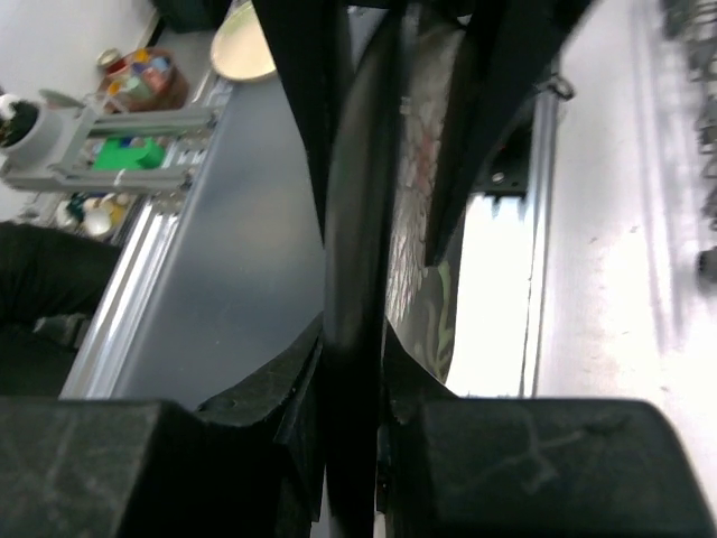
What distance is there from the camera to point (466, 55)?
0.335 feet

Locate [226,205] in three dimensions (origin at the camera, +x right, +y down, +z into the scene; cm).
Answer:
(-20.7, -9.0, 64.9)

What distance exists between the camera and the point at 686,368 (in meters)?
0.40

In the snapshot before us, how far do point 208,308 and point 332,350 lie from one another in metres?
0.54

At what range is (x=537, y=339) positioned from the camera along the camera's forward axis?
0.45 m

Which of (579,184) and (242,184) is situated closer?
(579,184)

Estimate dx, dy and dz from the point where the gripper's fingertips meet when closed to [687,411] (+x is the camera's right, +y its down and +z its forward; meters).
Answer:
(0.289, 0.110, 0.237)

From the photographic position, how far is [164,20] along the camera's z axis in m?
2.35

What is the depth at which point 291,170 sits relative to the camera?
2.093 feet

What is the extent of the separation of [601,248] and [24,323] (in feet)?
3.66

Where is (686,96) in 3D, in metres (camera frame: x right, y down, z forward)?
(0.370, -0.197, 0.505)

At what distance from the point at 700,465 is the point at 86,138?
0.98m

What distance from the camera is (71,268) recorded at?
0.95 meters

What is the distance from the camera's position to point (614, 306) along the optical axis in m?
0.44

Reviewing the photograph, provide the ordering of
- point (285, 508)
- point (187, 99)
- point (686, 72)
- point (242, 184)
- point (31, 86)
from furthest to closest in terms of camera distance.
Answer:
point (187, 99)
point (31, 86)
point (242, 184)
point (686, 72)
point (285, 508)

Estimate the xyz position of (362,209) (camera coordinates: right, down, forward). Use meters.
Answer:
(-0.001, -0.010, 0.079)

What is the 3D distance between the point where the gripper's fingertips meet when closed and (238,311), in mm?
450

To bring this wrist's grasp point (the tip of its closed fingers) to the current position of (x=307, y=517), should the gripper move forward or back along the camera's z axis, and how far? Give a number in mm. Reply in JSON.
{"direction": "back", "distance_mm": 64}

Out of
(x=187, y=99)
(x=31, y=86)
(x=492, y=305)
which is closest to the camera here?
(x=492, y=305)

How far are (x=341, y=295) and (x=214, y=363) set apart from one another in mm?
510

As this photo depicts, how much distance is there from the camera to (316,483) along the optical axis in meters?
0.10

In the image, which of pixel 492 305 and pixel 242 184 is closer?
pixel 492 305

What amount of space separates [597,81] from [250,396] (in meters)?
0.62

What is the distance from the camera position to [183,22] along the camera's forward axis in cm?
231.0

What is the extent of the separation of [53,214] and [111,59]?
2.575 ft

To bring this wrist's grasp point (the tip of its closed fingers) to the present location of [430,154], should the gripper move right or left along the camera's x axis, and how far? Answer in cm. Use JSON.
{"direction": "right", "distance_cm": 2.3}
